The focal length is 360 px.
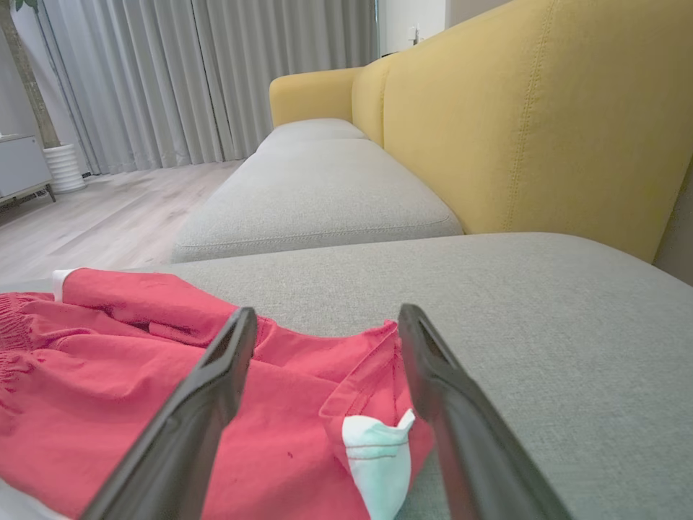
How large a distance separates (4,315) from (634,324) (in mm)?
497

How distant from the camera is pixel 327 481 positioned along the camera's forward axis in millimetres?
162

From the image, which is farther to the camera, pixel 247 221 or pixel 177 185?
pixel 177 185

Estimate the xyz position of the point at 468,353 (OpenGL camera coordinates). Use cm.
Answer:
(8.8, -6.8, -25.8)

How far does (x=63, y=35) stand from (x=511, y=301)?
424.8cm

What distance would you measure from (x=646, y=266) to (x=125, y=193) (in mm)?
2970

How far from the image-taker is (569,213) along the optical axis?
58.9 cm

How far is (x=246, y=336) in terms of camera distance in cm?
9.2

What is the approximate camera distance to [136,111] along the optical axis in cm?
329.2

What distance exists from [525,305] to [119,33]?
157.73 inches

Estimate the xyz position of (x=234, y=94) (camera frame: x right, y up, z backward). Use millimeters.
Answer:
(-1038, 1524, -3329)

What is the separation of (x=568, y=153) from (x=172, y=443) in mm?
634

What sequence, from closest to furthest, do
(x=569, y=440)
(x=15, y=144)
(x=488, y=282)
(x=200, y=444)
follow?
(x=200, y=444) → (x=569, y=440) → (x=488, y=282) → (x=15, y=144)

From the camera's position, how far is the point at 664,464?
7.22 inches

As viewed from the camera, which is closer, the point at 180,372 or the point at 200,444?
the point at 200,444

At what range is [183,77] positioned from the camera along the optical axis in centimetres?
323.2

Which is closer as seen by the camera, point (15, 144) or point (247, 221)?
point (247, 221)

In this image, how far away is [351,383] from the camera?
20.3 centimetres

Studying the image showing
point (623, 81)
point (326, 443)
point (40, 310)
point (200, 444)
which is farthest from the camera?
point (623, 81)

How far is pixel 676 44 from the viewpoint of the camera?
50.1 cm

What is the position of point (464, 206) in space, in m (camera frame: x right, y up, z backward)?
(0.227, 0.103, -0.715)

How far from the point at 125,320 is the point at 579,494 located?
1.034 feet

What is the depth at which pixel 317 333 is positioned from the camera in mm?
279
